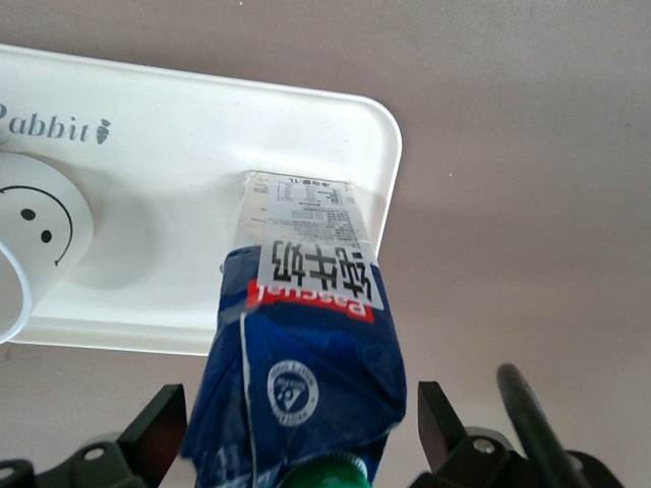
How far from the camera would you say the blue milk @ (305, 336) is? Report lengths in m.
Approx. 0.123 m.

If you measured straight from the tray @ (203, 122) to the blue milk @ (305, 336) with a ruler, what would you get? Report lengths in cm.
Approx. 18.2 cm.

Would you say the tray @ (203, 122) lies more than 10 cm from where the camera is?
Yep.

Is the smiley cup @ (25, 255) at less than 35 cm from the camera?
Yep.

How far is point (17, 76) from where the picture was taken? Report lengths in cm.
Approx. 23.2 cm.

